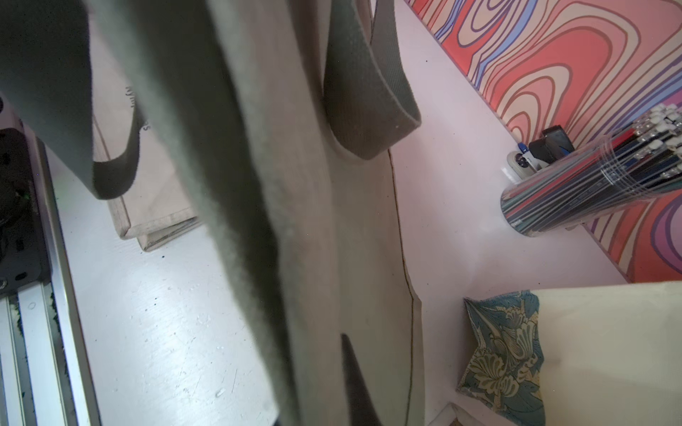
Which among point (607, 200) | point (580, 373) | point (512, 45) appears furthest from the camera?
point (512, 45)

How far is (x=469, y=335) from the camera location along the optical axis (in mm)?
318

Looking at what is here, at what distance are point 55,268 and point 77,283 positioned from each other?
2.9 centimetres

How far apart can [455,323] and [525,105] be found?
0.41 m

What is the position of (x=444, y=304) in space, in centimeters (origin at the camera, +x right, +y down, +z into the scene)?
(15.7, 11.7, 32.6)

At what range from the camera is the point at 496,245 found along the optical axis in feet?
1.22

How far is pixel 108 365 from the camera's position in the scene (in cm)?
24.8

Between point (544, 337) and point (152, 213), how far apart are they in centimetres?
42.3

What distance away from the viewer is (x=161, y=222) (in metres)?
0.28

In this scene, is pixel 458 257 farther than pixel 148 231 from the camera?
Yes

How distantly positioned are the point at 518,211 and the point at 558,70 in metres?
0.24

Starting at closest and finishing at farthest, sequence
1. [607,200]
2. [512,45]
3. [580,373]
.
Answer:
[580,373], [607,200], [512,45]

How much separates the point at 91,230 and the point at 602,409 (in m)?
0.51

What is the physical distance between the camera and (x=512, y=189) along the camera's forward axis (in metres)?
0.39

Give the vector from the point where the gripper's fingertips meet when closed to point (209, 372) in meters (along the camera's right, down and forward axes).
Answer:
(-0.131, 0.111, 0.163)

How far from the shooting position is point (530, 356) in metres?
0.23

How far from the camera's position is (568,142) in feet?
1.33

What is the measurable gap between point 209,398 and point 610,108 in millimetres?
658

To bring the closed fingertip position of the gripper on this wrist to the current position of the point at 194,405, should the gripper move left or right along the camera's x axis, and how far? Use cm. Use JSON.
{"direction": "left", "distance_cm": 14.1}

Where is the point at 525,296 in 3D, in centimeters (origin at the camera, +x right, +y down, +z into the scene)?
(20.9, 8.3, 25.4)

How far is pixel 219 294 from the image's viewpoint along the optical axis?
11.24 inches

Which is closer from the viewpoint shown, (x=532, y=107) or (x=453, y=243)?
(x=453, y=243)

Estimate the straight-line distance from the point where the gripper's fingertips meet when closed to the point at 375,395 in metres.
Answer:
0.17

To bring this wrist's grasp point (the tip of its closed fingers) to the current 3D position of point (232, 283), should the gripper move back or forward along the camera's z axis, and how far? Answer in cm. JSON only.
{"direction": "back", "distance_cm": 3.4}

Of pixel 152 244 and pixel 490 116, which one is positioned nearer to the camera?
pixel 152 244

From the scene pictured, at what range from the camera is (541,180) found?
0.34m

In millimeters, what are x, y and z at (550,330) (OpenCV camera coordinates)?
(203, 101, 219)
